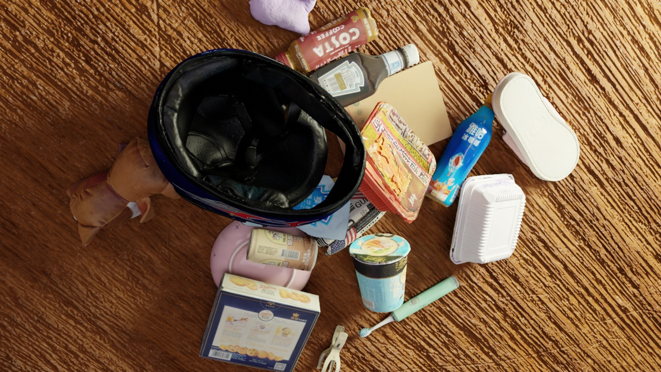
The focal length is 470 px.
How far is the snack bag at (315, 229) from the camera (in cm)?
83.5
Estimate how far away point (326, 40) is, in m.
0.766
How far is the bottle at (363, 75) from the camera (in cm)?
82.1
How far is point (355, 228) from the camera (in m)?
0.840
